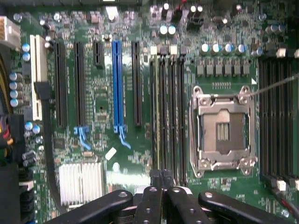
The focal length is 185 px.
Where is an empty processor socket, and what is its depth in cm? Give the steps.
Position in the image: (224, 131)
Endpoints: (220, 94), (223, 169)
Apparent size = √((223 - 220)² + (169 - 94)²) = 75 px
True size ≈ 8.4 cm
Distance from the camera = focal length · true size / apparent size = 185 · 8.4 / 75 = 20.7 cm
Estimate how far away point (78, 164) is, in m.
0.196
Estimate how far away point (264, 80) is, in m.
0.207
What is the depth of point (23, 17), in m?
0.197
